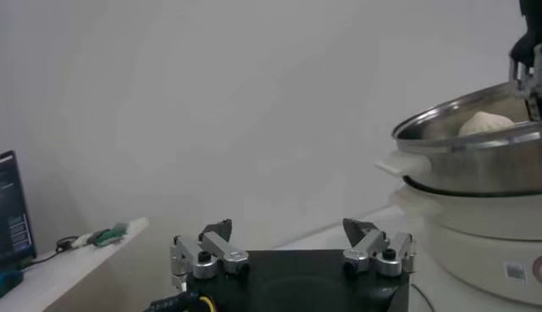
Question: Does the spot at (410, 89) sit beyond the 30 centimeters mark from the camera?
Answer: Yes.

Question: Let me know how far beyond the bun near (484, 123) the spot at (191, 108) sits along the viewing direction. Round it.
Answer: 24 centimeters.

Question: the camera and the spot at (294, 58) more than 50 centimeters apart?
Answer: Yes.

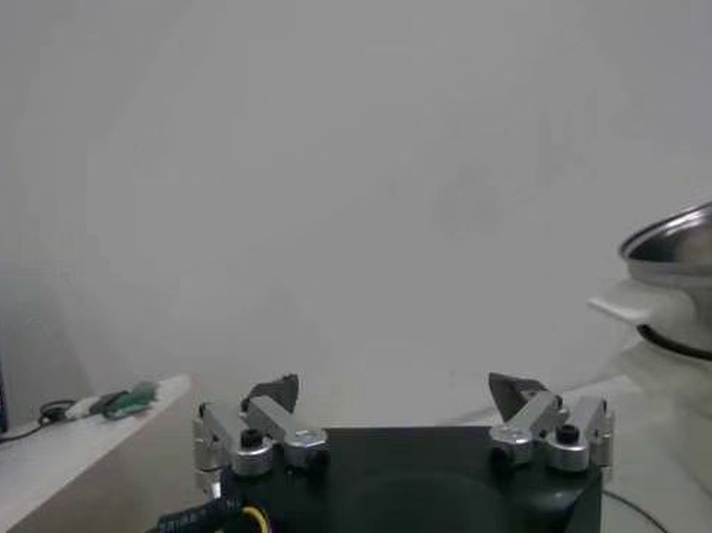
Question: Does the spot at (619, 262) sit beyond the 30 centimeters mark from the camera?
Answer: Yes.

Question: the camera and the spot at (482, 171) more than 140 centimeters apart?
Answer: No.

